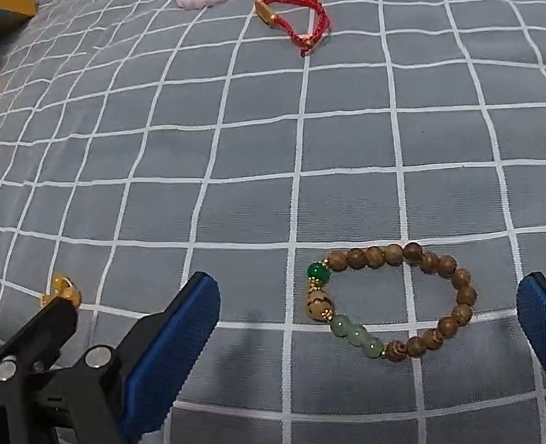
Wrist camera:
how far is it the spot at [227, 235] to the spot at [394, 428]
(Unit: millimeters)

110

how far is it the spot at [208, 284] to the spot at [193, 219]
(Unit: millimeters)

76

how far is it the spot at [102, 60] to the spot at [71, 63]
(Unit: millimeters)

50

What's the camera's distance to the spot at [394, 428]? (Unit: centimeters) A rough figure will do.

12

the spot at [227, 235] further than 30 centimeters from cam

Nope.

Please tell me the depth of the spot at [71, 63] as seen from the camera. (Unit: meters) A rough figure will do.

0.31

